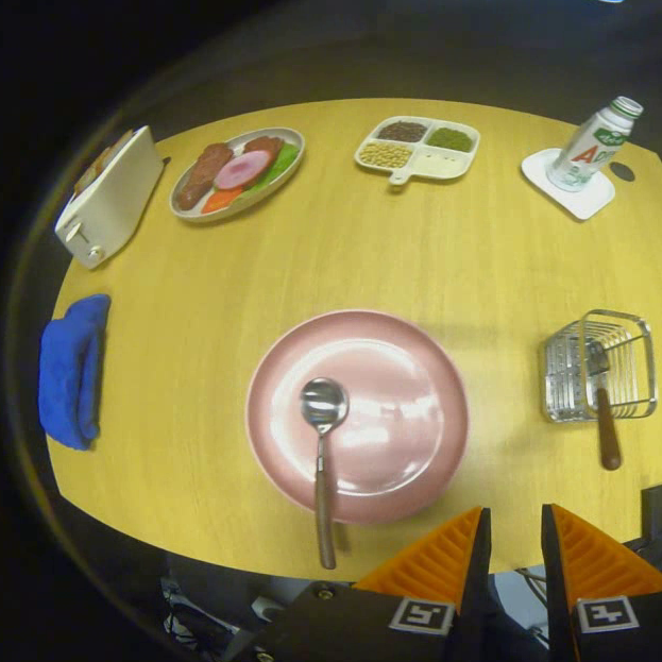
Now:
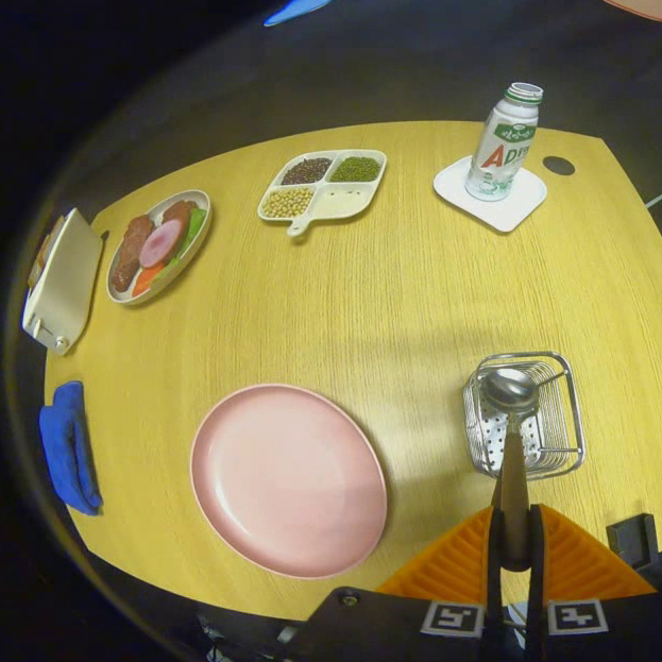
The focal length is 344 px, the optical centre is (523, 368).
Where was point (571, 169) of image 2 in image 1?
[631, 176]
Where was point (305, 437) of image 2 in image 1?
[387, 369]
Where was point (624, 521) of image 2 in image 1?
[656, 486]
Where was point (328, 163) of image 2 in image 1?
[424, 128]
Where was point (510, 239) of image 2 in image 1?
[583, 226]
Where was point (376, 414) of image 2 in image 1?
[460, 357]
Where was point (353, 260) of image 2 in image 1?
[448, 218]
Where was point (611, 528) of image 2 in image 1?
[645, 492]
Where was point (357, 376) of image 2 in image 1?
[446, 320]
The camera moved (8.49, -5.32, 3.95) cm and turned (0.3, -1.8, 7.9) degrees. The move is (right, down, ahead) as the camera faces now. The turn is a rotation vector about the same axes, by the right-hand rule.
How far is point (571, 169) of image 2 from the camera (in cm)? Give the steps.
Match in image 1: (631, 176)
Lens distortion: too large to triangulate
Depth ≈ 49.9 cm
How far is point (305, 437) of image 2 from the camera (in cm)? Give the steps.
Match in image 1: (387, 369)
Lens distortion: too large to triangulate
Depth ≈ 26.0 cm
